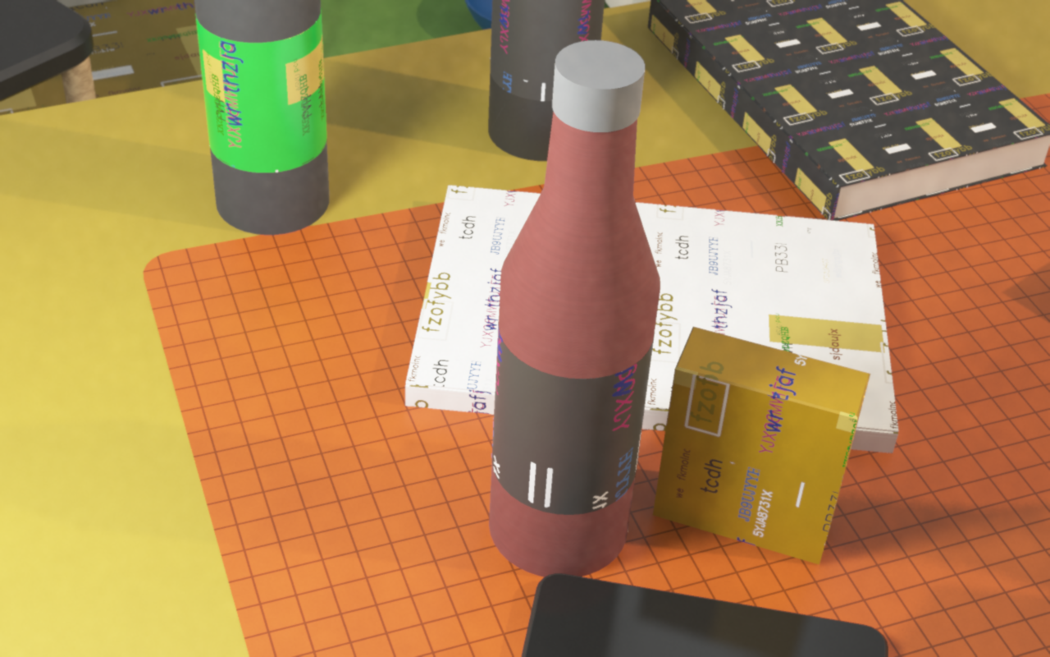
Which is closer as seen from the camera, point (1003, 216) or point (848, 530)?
point (848, 530)

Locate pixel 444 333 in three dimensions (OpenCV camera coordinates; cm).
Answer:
(-3.8, 0.3, 74.5)

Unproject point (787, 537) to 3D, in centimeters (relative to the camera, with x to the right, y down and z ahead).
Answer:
(11.1, 8.8, 66.3)

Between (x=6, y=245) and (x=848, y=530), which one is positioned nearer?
(x=848, y=530)

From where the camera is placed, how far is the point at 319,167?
0.809 metres

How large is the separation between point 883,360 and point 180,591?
1.116 feet

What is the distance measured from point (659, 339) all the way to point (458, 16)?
1.207 metres

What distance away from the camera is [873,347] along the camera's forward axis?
2.468 ft

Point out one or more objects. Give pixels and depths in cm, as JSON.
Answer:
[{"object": "bottle", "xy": [576, 331], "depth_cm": 56.4}]

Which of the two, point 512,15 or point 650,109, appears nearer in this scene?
point 512,15

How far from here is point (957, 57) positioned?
3.060ft

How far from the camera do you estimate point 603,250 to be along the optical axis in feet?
1.814

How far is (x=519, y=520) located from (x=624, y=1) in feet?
4.480

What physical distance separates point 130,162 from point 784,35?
390 mm

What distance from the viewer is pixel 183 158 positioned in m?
0.864

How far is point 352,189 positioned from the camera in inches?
33.46

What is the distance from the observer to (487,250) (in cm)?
79.4

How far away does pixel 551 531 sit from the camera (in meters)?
0.636
